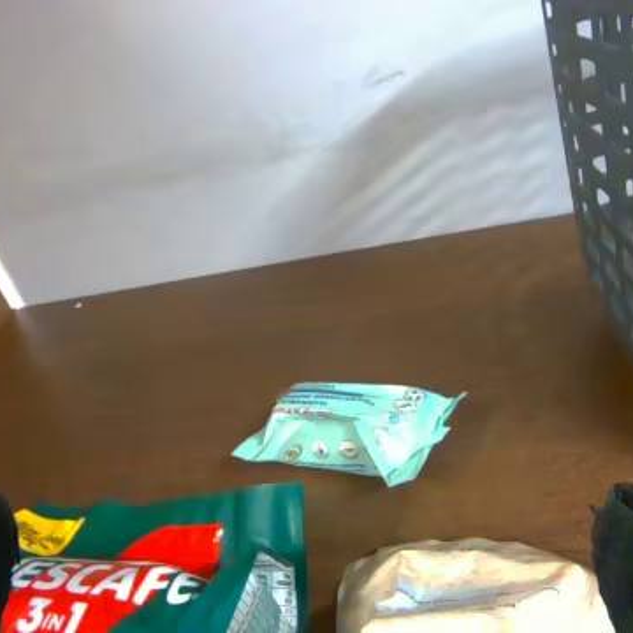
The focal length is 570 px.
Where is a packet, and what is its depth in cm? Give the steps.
Position in the image: (363, 429)
Edges: (342, 470), (354, 383)
Size in the image = sqrt((354 - 342)^2 + (470 - 383)^2) = 88 px
True size ≈ 5.2 cm
Depth = focal length * true size / size in the image = 570 * 5.2 / 88 = 33.7 cm
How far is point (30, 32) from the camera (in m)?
0.571
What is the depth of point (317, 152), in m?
0.592
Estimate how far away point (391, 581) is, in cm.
24.0
